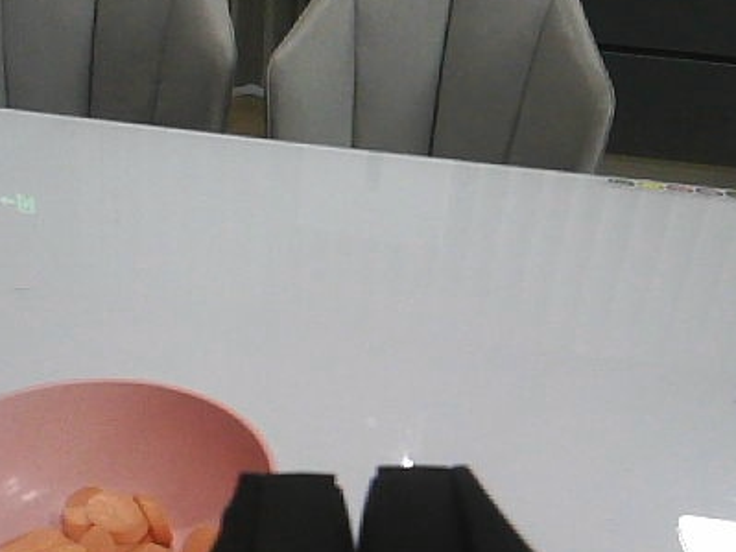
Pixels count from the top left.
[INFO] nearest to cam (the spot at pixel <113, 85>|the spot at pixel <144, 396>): The spot at pixel <144, 396>.
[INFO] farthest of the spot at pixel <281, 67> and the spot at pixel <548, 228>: The spot at pixel <281, 67>.
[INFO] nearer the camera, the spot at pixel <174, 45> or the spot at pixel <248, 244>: The spot at pixel <248, 244>.
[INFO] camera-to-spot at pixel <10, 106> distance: 1.38 m.
